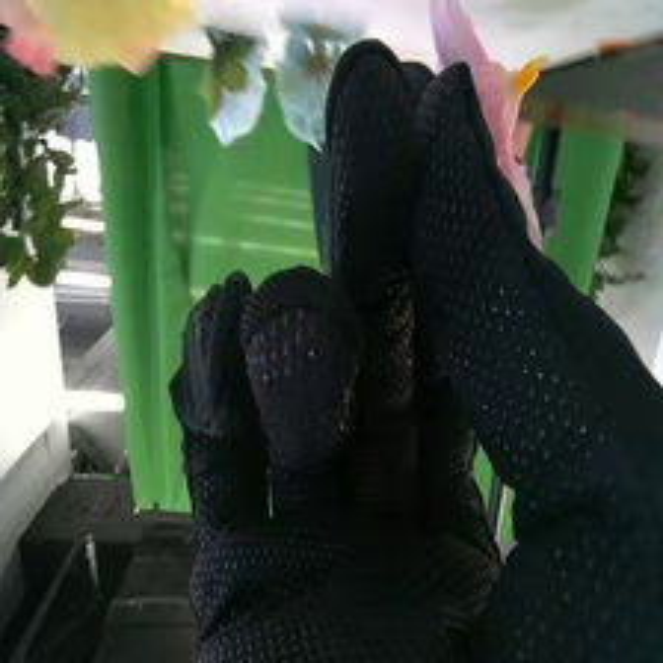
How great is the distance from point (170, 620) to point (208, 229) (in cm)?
164.1

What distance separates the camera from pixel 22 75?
2.120m

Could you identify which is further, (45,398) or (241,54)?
(45,398)

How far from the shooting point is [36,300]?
255.1 centimetres

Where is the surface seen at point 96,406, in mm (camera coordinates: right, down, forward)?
(-2023, 371, 2813)

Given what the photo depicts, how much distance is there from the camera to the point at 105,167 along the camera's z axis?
3.683ft

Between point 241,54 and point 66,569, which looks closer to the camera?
point 241,54

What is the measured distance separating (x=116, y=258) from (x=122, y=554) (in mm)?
1735

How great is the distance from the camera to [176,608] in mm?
2159

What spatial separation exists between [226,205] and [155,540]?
1.894 meters

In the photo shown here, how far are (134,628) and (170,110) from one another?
1840mm

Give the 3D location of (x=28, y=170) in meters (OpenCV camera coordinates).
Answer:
(-2.021, -0.590, 2.188)

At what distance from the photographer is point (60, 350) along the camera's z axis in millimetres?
2823

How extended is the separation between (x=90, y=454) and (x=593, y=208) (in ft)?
11.762

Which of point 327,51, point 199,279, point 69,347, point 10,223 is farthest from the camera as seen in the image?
point 69,347

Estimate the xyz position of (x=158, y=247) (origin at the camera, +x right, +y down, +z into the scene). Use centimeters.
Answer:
(-63.9, -16.7, 120.7)

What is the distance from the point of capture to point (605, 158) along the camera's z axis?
1.264 metres

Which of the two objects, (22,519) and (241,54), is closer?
(241,54)

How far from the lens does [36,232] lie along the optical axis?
2.215 m

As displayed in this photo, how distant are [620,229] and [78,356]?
4447 mm

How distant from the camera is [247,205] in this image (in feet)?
4.035

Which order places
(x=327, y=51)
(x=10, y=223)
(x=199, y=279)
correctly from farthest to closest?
(x=10, y=223) → (x=199, y=279) → (x=327, y=51)

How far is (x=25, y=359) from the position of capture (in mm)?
2434
